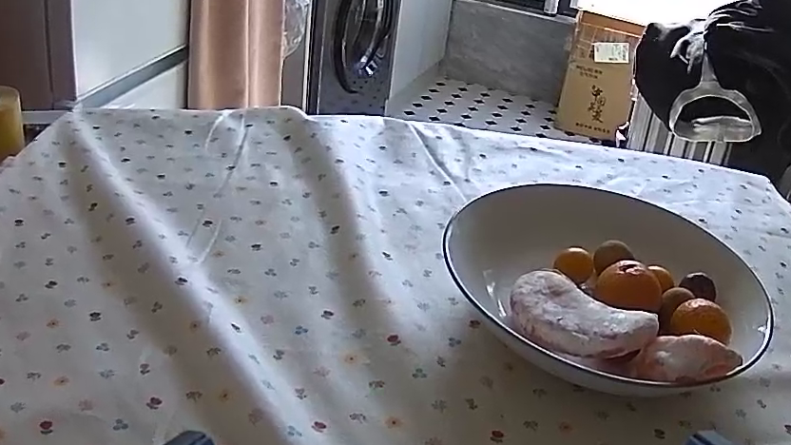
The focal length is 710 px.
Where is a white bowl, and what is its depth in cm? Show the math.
Pixel: (510, 233)
Endpoints: (444, 237), (767, 345)
Size in the image = √((767 - 444)² + (345 - 237)²) = 341 px
Real size ≈ 20.2 cm
Depth = focal length · real size / size in the image = 710 · 20.2 / 341 = 42.1 cm
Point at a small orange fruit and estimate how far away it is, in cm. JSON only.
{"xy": [700, 315], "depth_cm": 38.2}
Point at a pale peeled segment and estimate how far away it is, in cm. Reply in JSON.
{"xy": [552, 310], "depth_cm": 38.7}
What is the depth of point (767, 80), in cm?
120.6
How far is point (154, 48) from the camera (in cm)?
113.4
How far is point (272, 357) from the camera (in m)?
0.366
